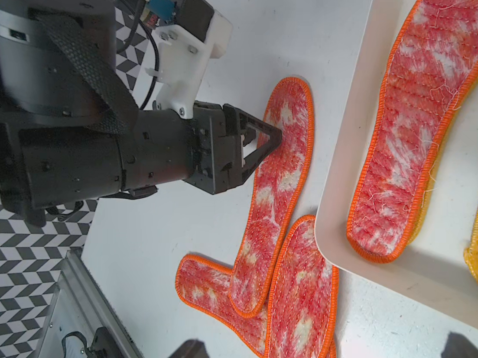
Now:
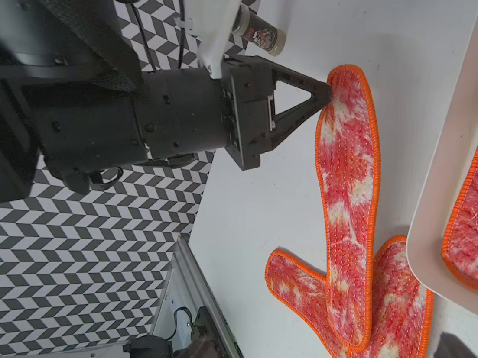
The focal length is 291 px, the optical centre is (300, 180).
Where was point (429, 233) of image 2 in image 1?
[335, 215]
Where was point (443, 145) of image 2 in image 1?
[344, 134]
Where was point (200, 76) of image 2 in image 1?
moved
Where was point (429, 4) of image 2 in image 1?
[330, 9]
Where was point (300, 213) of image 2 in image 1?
[213, 209]
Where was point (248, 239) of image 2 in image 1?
[156, 243]
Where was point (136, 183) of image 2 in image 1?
hidden
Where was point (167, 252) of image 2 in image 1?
[51, 272]
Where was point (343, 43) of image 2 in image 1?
[253, 39]
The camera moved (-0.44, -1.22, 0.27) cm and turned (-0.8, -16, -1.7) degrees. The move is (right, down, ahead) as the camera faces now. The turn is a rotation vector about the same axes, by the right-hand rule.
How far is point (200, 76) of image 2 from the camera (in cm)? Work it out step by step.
Same point in image 1: it moved, so can't triangulate
Depth ~ 20.1 cm
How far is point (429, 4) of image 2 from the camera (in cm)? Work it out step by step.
Same point in image 1: (330, 9)
Lens distortion: small, but non-square pixels can throw off triangulation
Depth ~ 28.4 cm
